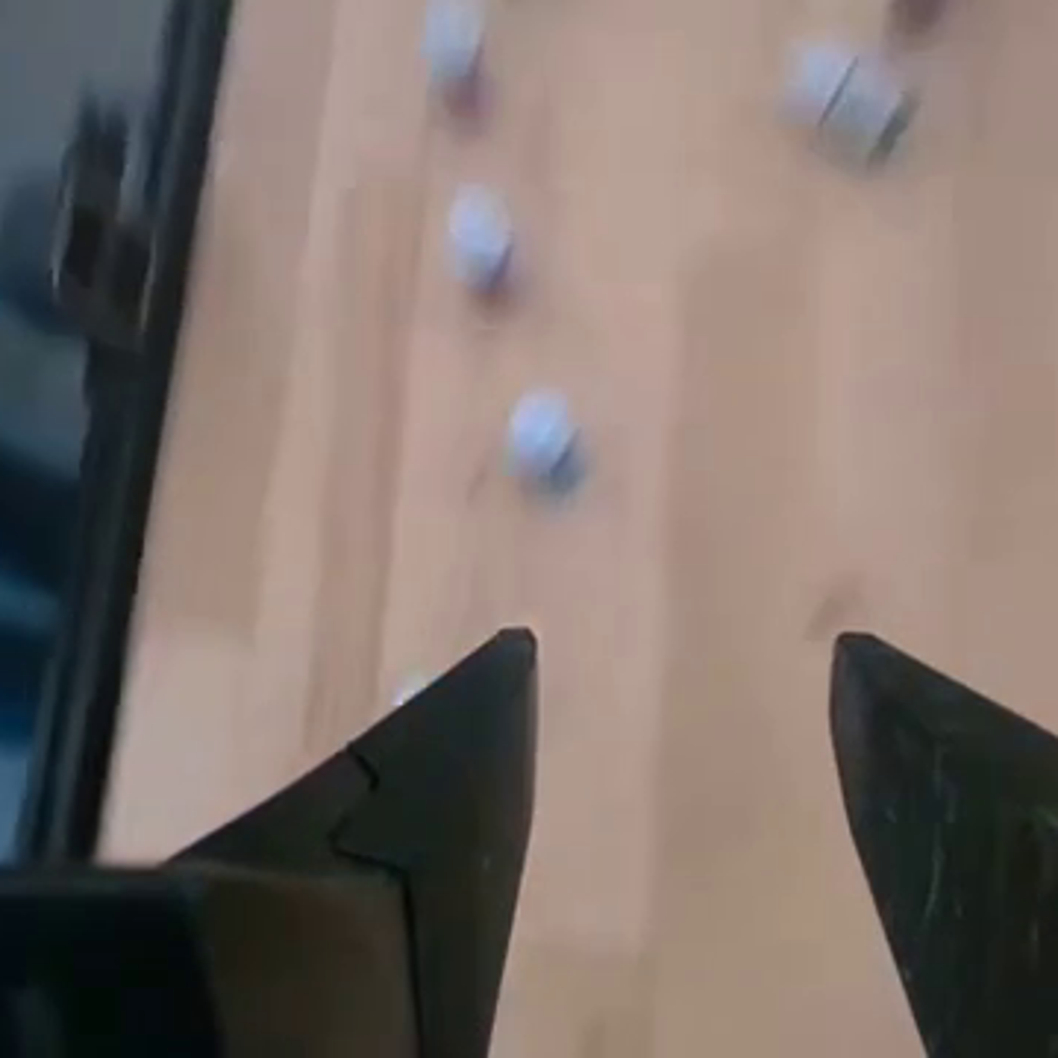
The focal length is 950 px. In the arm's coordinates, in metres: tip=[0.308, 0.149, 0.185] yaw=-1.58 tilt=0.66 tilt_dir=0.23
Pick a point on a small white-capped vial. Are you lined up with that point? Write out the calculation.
Small white-capped vial: pixel (477, 218)
Going straight down, the gripper lands at: (737, 757)
Error right in the picture ~ -0.075 m
Error up in the picture ~ 0.167 m
Picture right, in the arm's axes = (cos(yaw), sin(yaw)) = (cos(-1.58), sin(-1.58)) = (-0.009, -1.000)
Picture up, in the arm's axes = (-sin(yaw), cos(yaw)) = (1.000, -0.009)
Move = error right * picture right + error up * picture up = -0.075 * (-0.009, -1.000) + 0.167 * (1.000, -0.009) = (0.168, 0.073) m
New position = tip + move = (0.308, 0.149) + (0.168, 0.073) = (0.476, 0.222) m
Length of the move = sqrt(0.168**2 + 0.073**2) = 0.183 m
Lined up (within 0.02 m)? 0.183 >= 0.02, so no
